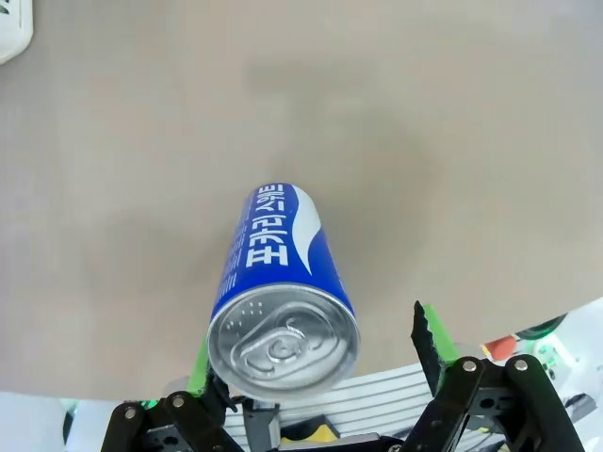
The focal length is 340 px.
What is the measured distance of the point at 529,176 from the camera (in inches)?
9.20

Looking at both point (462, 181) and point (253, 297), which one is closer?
point (253, 297)

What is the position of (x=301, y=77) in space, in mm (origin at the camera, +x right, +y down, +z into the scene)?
(0, -98, 200)

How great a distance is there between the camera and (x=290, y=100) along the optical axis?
20.5 centimetres

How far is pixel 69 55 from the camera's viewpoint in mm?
177

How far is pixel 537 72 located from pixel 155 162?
0.970 feet

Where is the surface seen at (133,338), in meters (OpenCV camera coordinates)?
(-0.146, 0.092, 0.262)

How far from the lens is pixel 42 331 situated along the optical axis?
0.840 ft

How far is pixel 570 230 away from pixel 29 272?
50.1 cm

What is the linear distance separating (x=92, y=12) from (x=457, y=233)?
316mm

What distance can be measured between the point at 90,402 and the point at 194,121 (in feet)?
1.62

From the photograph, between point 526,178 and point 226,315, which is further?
point 526,178

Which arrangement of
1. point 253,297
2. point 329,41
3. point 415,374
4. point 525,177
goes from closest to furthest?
point 253,297, point 329,41, point 525,177, point 415,374

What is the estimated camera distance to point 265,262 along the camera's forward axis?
118 millimetres

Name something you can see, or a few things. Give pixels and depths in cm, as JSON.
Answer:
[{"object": "can", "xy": [276, 269], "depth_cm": 11.2}]

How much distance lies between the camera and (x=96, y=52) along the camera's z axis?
0.18 meters

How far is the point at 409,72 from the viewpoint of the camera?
0.20m

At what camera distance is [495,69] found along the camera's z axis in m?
0.20
